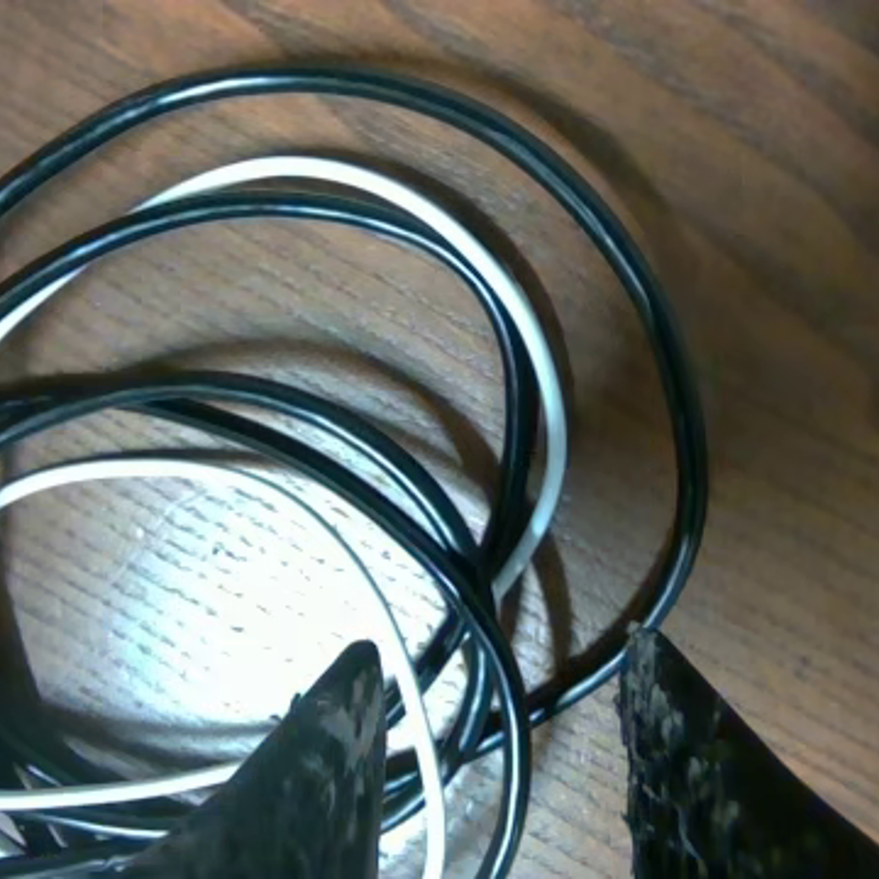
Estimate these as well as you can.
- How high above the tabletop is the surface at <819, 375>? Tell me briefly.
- Its height is 0.000 m.
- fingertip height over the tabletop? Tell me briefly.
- The drop is 0.042 m.
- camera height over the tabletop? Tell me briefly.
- It's 0.130 m up.
